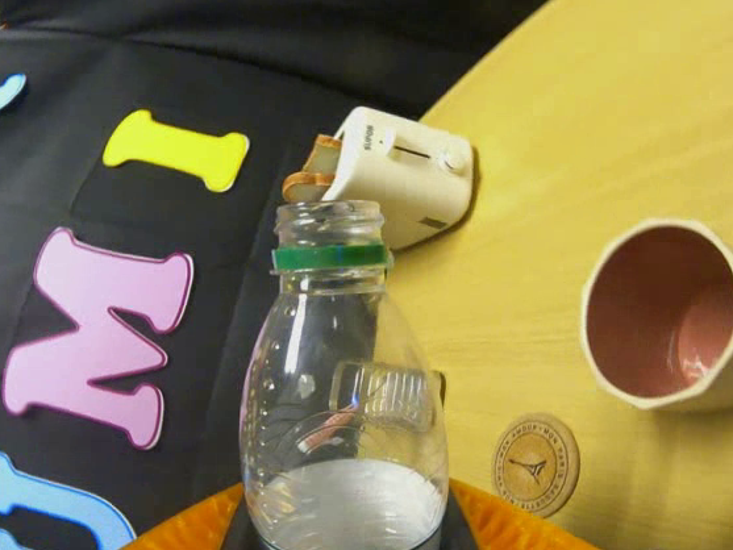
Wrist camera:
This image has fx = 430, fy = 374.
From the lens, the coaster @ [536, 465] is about 26.4 centimetres away.
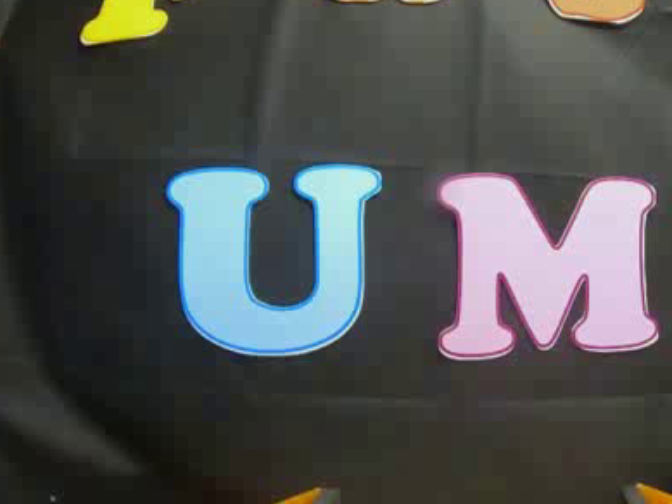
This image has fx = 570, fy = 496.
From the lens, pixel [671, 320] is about 73.5 centimetres away.
